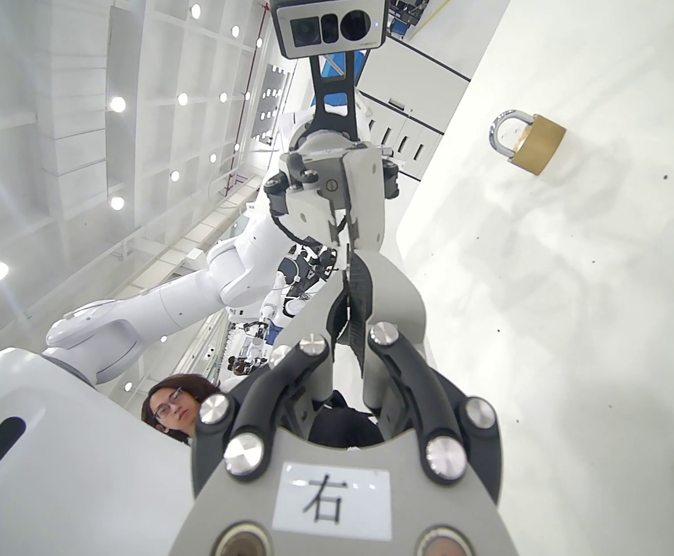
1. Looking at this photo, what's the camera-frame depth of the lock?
around 23.4 cm
